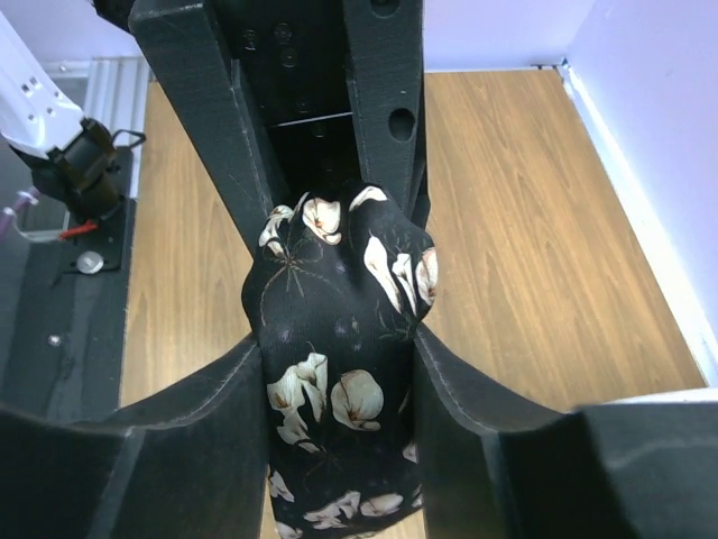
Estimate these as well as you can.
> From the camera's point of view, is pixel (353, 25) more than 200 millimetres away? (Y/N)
N
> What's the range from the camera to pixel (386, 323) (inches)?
4.7
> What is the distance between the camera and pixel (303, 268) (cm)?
12.2
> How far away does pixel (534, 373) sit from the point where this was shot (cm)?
53.7
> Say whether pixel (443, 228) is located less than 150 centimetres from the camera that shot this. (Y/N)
Y
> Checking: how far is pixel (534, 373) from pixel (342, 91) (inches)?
19.4
